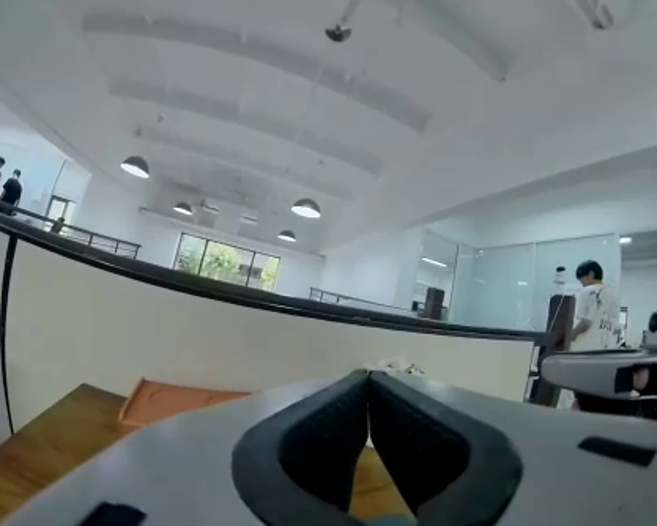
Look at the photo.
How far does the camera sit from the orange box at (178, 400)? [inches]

That's 14.4 in.

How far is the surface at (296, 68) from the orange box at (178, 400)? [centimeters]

347.8 cm

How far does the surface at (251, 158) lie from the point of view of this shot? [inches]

It's about 176.0 in away.

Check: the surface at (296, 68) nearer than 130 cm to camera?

no

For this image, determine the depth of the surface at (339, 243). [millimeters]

I'd say 5273 mm.

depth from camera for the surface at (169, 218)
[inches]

Maybe 201.1 in.

